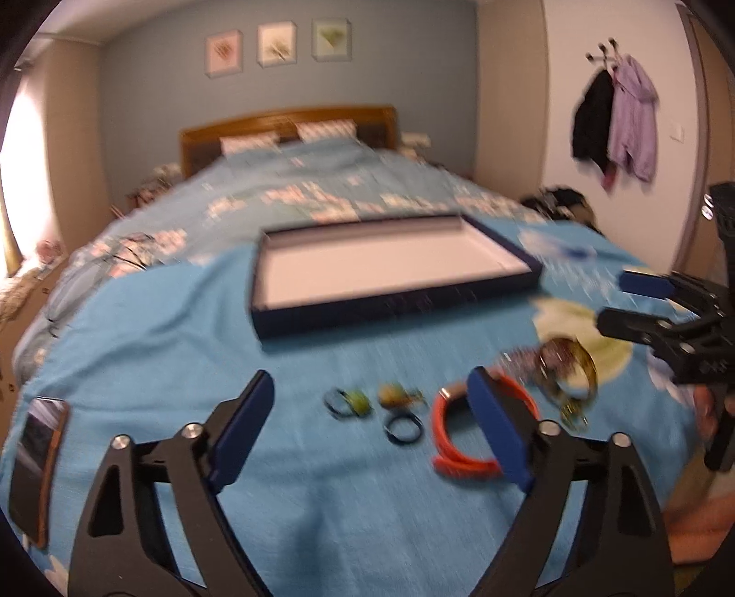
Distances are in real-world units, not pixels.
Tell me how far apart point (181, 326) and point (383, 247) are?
0.27 m

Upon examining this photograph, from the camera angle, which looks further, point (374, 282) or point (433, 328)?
point (374, 282)

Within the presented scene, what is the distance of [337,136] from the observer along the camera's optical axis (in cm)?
185.1

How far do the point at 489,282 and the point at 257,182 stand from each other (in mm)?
1011

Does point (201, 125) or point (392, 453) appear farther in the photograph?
point (201, 125)

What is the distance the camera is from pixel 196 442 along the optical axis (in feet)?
0.20

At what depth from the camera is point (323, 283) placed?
0.30m

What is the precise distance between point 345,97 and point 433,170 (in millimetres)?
1229

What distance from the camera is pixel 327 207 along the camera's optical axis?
685 mm

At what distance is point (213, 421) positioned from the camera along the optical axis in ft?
0.24

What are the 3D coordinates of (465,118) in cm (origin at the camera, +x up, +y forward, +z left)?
(171.0, 222.1, -91.0)

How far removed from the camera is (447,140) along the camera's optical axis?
7.615ft

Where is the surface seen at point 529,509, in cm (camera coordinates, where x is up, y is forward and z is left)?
(-4.7, 4.1, -3.5)

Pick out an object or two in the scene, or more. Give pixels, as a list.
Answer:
- orange bracelet (448, 453)

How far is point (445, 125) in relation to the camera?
2.23 metres

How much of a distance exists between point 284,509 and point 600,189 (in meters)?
1.99

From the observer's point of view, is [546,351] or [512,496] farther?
[546,351]

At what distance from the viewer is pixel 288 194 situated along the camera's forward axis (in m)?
0.80
